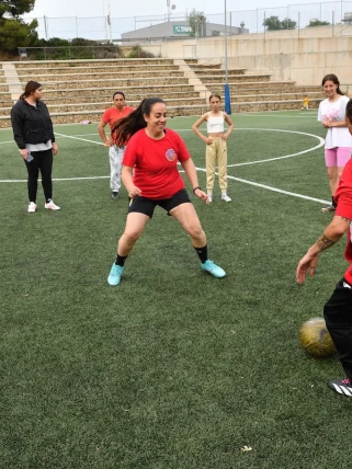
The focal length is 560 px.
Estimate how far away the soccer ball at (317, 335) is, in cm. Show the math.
Edge pixels: (310, 318), (325, 357)
Actual size: about 30.5 cm
Apparent size = sqrt((325 - 310)^2 + (357 - 318)^2) = 42 px
Distance from the camera = focal length * actual size / apparent size = 560 * 30.5 / 42 = 406.7 cm
